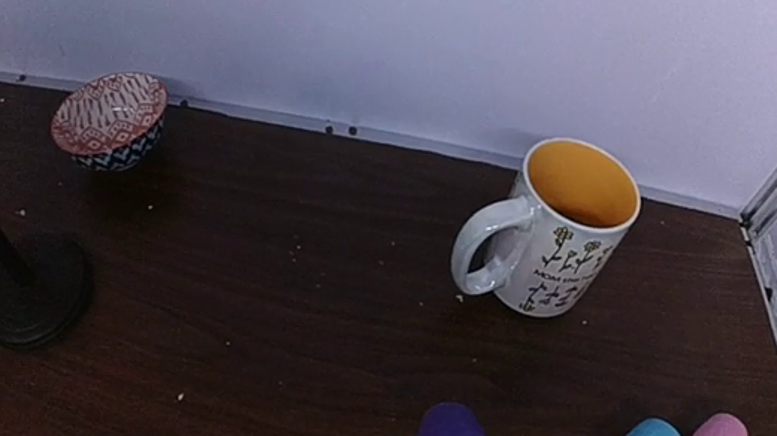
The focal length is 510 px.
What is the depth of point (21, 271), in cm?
28.4
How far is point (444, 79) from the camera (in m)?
0.482
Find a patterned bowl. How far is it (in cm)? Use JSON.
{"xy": [108, 124], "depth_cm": 42.1}
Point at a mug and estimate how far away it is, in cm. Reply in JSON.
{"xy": [540, 236], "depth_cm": 32.9}
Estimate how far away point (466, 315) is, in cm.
39.1
